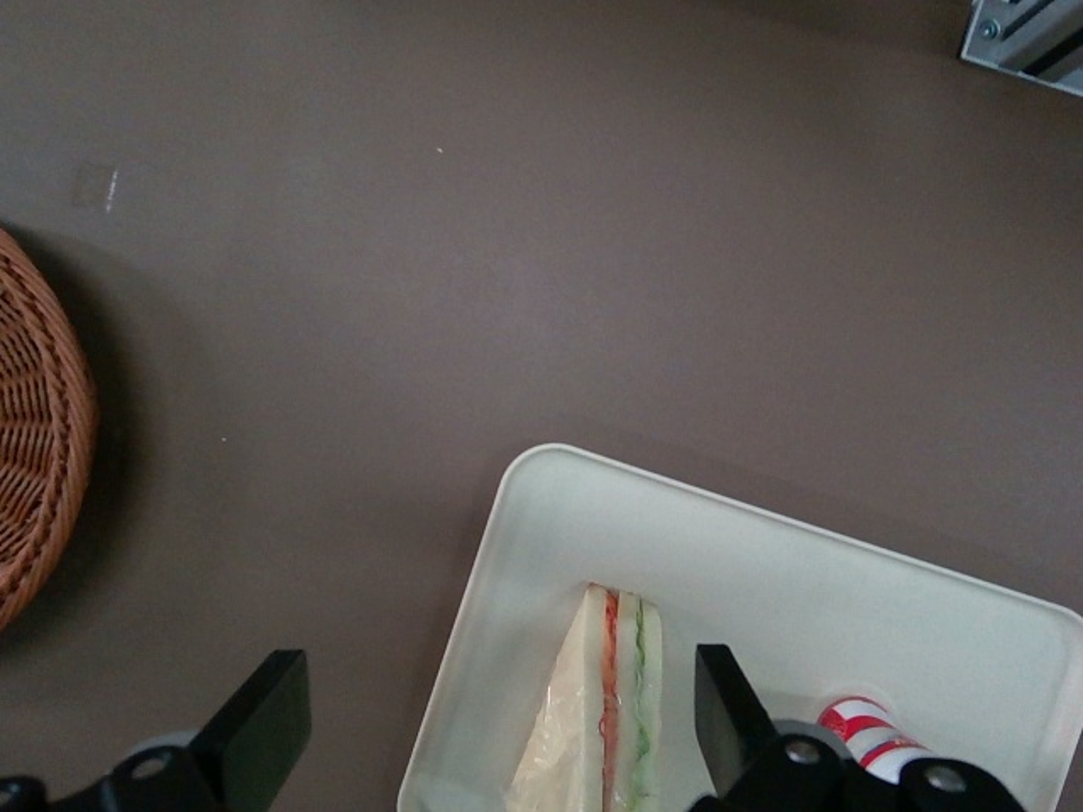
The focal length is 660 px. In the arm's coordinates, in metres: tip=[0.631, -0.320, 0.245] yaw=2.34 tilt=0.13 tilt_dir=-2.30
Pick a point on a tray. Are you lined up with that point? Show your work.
Tray: at (814, 591)
Where the gripper would land: (528, 488)
Gap right in the image ~ 0.175 m
Gap up in the image ~ -0.065 m
Image right, in the arm's axes = (cos(yaw), sin(yaw)) = (cos(2.34), sin(2.34)) = (-0.696, 0.718)
Image up, in the arm's axes = (-sin(yaw), cos(yaw)) = (-0.718, -0.696)
Move = gap right * image right + gap up * image up = 0.175 * (-0.696, 0.718) + (-0.065) * (-0.718, -0.696) = (-0.075, 0.171) m
Target = tip + move = (0.631, -0.320) + (-0.075, 0.171) = (0.556, -0.149) m
Distance to move = sqrt((-0.075)**2 + 0.171**2) = 0.187 m
Lined up (within 0.02 m)? 0.187 >= 0.02, so no
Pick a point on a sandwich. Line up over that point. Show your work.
Sandwich: at (620, 709)
Where the gripper would land: (528, 488)
Gap right in the image ~ 0.051 m
Gap up in the image ~ -0.114 m
Image right, in the arm's axes = (cos(yaw), sin(yaw)) = (cos(2.34), sin(2.34)) = (-0.696, 0.718)
Image up, in the arm's axes = (-sin(yaw), cos(yaw)) = (-0.718, -0.696)
Move = gap right * image right + gap up * image up = 0.051 * (-0.696, 0.718) + (-0.114) * (-0.718, -0.696) = (0.046, 0.116) m
Target = tip + move = (0.631, -0.320) + (0.046, 0.116) = (0.677, -0.204) m
Distance to move = sqrt(0.046**2 + 0.116**2) = 0.125 m
Lined up to begin with (within 0.02 m)? 0.125 >= 0.02, so no
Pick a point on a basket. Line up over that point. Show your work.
Basket: at (32, 438)
Where the gripper would land: (528, 488)
Gap right in the image ~ -0.296 m
Gap up in the image ~ 0.033 m
Image right, in the arm's axes = (cos(yaw), sin(yaw)) = (cos(2.34), sin(2.34)) = (-0.696, 0.718)
Image up, in the arm's axes = (-sin(yaw), cos(yaw)) = (-0.718, -0.696)
Move = gap right * image right + gap up * image up = -0.296 * (-0.696, 0.718) + 0.033 * (-0.718, -0.696) = (0.182, -0.235) m
Target = tip + move = (0.631, -0.320) + (0.182, -0.235) = (0.813, -0.555) m
Distance to move = sqrt(0.182**2 + (-0.235)**2) = 0.297 m
Lined up to begin with (within 0.02 m)? 0.297 >= 0.02, so no
